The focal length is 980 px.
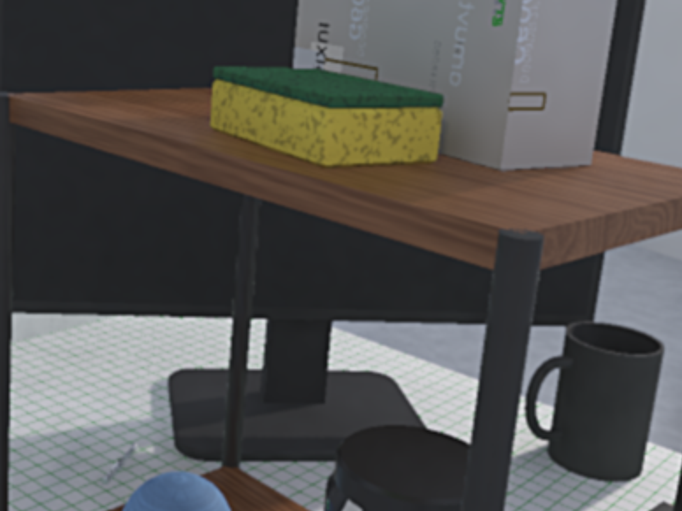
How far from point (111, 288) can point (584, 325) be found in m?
0.403

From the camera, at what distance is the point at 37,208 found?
2.534 feet

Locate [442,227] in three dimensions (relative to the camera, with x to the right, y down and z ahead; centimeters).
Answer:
(3.5, -1.0, 34.5)

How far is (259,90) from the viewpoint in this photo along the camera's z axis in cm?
43.4

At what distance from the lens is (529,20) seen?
1.375ft

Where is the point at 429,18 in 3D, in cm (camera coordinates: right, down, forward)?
(4.1, -11.1, 45.9)

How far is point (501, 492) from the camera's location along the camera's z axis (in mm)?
343

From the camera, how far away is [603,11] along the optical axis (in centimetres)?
44.5

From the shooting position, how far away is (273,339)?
0.860 m

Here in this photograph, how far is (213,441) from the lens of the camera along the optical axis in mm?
794

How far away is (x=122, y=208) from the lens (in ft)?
2.583
